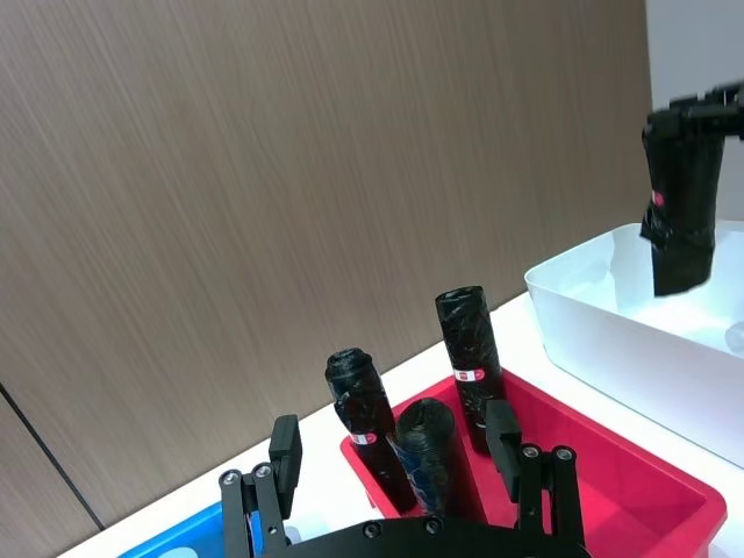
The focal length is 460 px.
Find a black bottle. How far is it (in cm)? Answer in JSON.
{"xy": [460, 307], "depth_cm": 40.7}
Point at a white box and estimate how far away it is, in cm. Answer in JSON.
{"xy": [663, 355], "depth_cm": 37.7}
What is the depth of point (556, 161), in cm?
72.5
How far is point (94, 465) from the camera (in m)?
0.500
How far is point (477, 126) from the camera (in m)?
0.646
